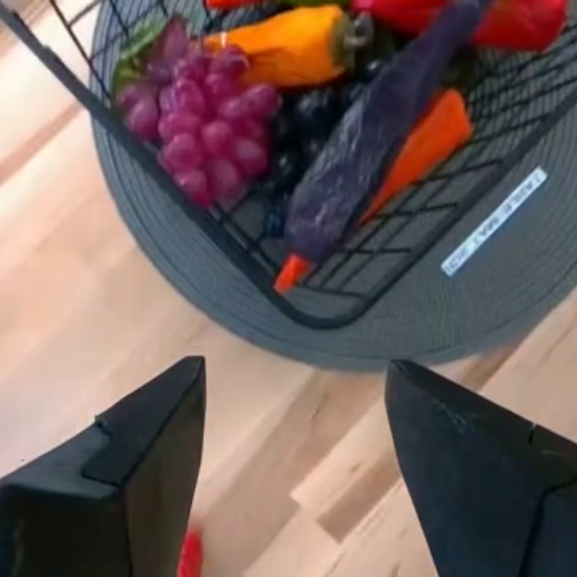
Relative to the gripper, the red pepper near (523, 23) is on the right.
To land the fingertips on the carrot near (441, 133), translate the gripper 3 inches right, 2 inches up and 7 inches forward.
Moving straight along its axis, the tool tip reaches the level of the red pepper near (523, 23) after 9 inches.
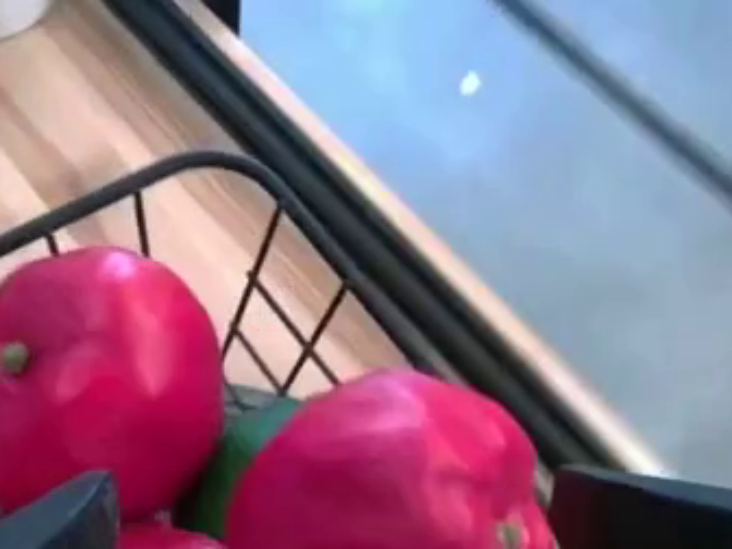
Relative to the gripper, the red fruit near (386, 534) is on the right.
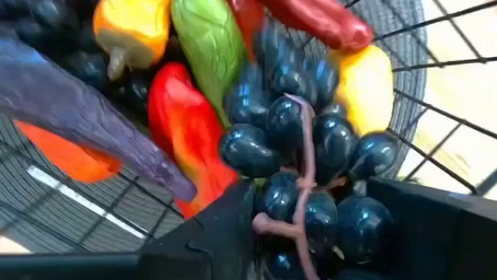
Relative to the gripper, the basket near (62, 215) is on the left.
